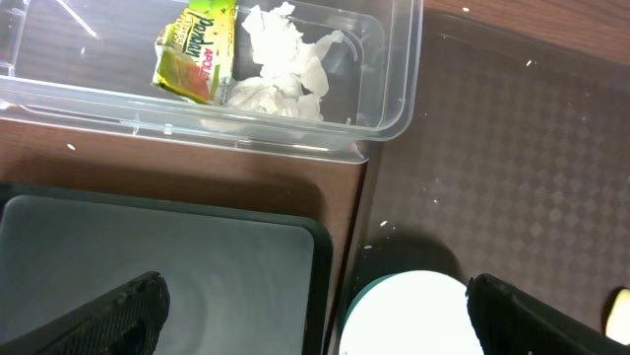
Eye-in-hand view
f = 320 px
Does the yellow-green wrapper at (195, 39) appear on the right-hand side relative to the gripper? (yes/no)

no

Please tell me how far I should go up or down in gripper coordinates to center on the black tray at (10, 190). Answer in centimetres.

Move 4.6 cm down.

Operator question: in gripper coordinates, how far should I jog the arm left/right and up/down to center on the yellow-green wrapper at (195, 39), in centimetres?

Shift 9.9 cm left and 5.9 cm up.

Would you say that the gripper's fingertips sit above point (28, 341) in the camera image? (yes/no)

Yes.

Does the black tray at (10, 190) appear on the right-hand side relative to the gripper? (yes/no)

no

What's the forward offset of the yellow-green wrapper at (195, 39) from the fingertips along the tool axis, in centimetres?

21.0 cm ahead.

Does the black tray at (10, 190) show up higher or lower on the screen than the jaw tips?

In the shot, the black tray at (10, 190) appears higher than the jaw tips.

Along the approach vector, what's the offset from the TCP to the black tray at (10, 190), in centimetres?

14.8 cm along the approach axis.

